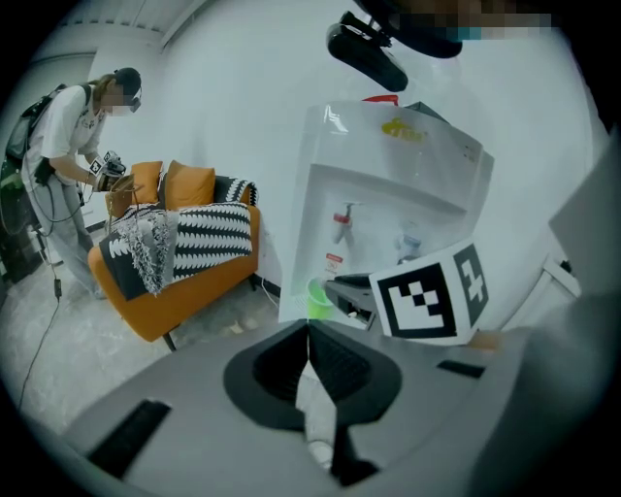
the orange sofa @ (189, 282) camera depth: 43.9 centimeters
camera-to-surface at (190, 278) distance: 43.8 centimeters
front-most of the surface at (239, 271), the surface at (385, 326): the surface at (385, 326)
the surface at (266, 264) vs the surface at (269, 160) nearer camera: the surface at (269, 160)
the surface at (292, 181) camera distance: 58.0 centimeters
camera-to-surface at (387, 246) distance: 23.2 centimeters
